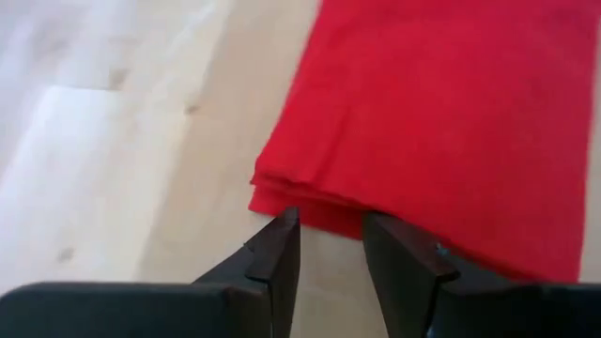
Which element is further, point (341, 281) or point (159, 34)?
point (159, 34)

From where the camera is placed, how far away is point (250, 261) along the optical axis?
0.065m

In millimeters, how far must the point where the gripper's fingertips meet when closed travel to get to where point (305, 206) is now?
14

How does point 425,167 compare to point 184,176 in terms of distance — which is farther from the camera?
point 184,176

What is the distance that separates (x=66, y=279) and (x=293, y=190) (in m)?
0.108

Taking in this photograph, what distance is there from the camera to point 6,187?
5.96 inches

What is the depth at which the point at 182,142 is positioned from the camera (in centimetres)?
14.4

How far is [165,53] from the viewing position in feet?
0.537

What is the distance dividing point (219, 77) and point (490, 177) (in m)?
0.128

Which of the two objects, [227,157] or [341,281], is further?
[227,157]

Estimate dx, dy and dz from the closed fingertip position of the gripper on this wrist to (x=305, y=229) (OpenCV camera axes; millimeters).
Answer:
(-9, 4, 12)

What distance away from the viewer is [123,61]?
6.57 inches

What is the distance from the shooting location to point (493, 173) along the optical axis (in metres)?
0.108

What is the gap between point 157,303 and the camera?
3.5cm

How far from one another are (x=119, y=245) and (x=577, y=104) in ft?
0.632

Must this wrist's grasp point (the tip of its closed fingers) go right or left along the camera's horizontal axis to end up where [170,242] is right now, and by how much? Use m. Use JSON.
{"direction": "left", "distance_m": 0.066}

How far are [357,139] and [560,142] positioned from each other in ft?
0.239

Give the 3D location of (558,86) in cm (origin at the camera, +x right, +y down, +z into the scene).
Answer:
(9.8, -3.3, 11.5)

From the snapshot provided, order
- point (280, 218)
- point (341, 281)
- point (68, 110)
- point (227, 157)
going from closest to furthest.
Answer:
1. point (280, 218)
2. point (341, 281)
3. point (227, 157)
4. point (68, 110)

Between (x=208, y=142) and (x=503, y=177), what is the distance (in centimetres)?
12.2

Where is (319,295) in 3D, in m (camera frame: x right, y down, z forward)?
(0.006, 0.046, 0.113)

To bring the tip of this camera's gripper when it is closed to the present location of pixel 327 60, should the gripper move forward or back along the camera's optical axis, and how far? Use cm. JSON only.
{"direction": "forward", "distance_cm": 2.6}

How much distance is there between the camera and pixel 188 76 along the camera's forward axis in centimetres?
15.6

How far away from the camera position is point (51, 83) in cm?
17.0

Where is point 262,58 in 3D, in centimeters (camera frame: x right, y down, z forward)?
(-2.0, -5.7, 15.2)

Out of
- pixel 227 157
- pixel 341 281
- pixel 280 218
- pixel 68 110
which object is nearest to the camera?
pixel 280 218

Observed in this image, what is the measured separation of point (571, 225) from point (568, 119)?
0.130ft
